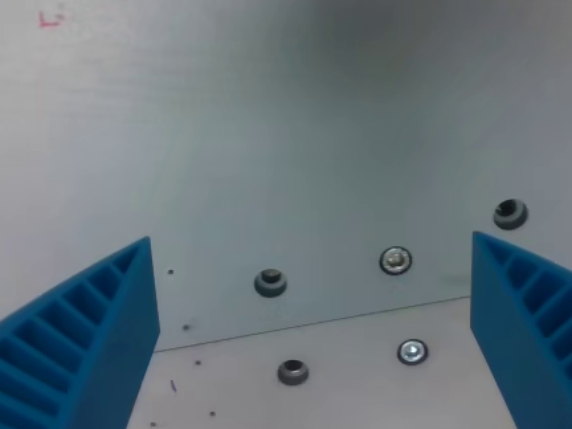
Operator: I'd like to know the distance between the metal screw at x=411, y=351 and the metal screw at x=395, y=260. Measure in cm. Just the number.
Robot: 5.9
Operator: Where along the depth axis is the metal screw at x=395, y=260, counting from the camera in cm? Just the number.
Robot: 43.9
